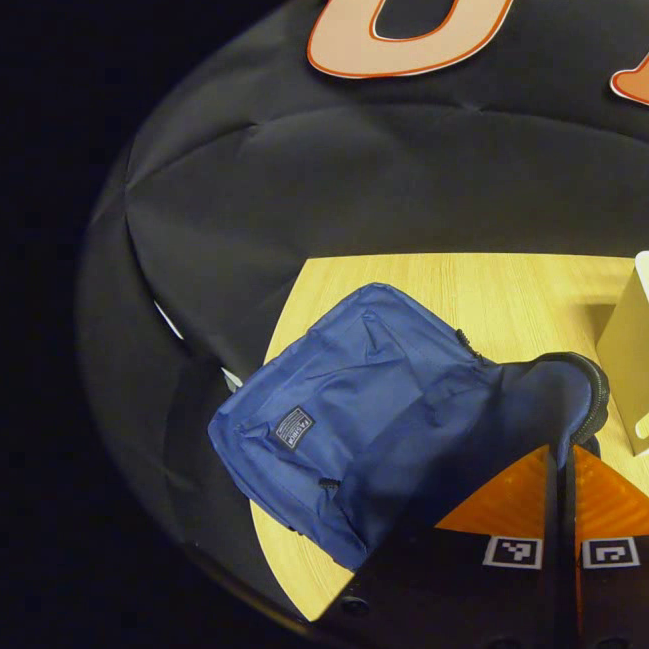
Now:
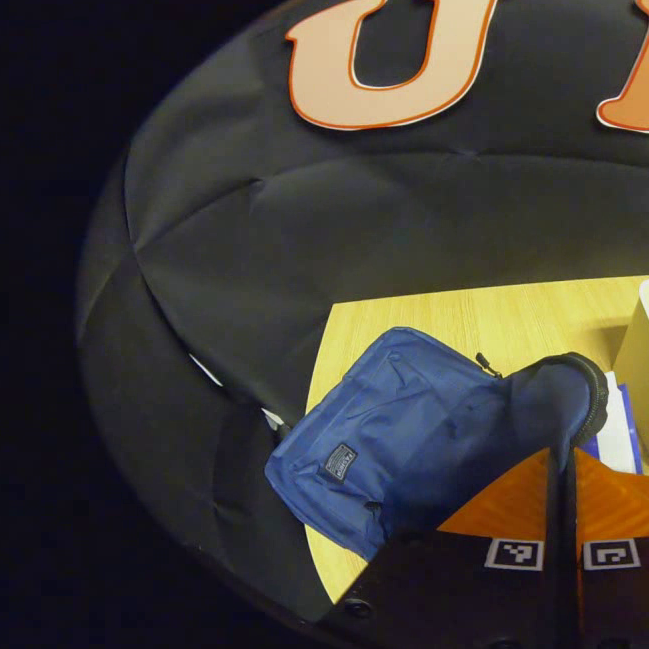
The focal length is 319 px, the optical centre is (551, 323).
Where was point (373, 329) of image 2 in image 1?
[346, 285]
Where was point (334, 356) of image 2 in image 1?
[300, 311]
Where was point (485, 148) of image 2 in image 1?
[490, 104]
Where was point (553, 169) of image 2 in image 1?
[557, 133]
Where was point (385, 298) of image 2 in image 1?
[362, 256]
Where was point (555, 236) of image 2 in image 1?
[549, 205]
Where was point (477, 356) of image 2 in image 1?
[457, 329]
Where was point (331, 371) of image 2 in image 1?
[295, 325]
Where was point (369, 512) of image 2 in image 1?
[322, 490]
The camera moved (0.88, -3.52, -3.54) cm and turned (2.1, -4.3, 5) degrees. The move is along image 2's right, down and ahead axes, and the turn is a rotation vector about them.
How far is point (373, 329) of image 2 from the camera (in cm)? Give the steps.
In image 1: (346, 285)
Lens distortion: too large to triangulate
Depth ≈ 55.9 cm
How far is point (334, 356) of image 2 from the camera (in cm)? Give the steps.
In image 1: (300, 311)
Lens distortion: too large to triangulate
Depth ≈ 49.9 cm
